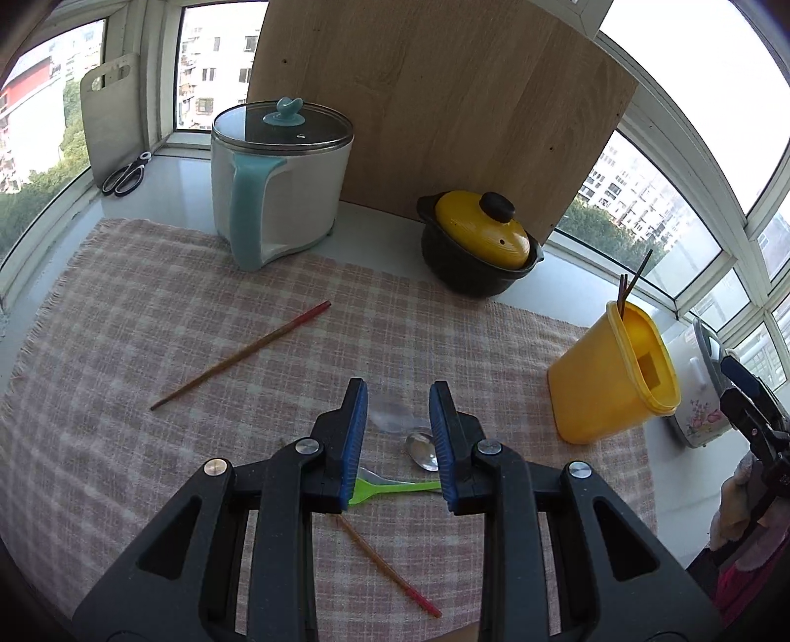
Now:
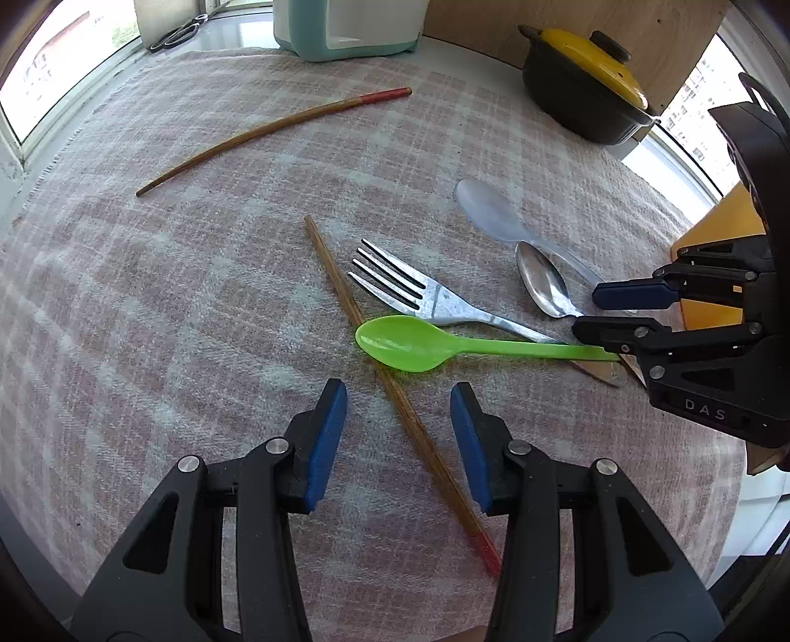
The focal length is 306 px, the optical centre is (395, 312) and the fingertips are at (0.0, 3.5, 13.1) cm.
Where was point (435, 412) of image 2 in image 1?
[371, 534]
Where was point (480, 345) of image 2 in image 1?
[389, 489]
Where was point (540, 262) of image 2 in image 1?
[422, 442]
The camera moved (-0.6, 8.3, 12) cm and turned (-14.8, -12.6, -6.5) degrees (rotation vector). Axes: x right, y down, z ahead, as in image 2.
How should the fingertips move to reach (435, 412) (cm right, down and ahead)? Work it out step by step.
Same point in image 1: (371, 534)
Lens distortion: too large to triangulate
Depth by eye: about 12.9 cm
Right of the camera: about 1.8 cm
Down from the camera: about 4.4 cm
Offset = (right, down, depth) - fingertips = (1.8, 4.4, 12.9) - (0.0, 3.5, 13.1) = (1.8, 0.9, -0.2) cm
If I closed now, would that point be between the fingertips? yes
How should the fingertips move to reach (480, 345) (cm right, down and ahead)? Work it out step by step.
Same point in image 1: (389, 489)
Lens distortion: too large to triangulate
Depth by eye: about 13.4 cm
Right of the camera = (x - centre x) * depth / focal length = (480 - 395) * 13.4 / 306 = 3.7 cm
Down from the camera = (y - centre y) * depth / focal length = (345 - 312) * 13.4 / 306 = 1.4 cm
Offset = (right, down, depth) - fingertips = (3.7, 1.4, 13.4) - (0.0, 3.5, 13.1) = (3.7, -2.1, 0.3) cm
If I closed now, would that point be between the fingertips? no
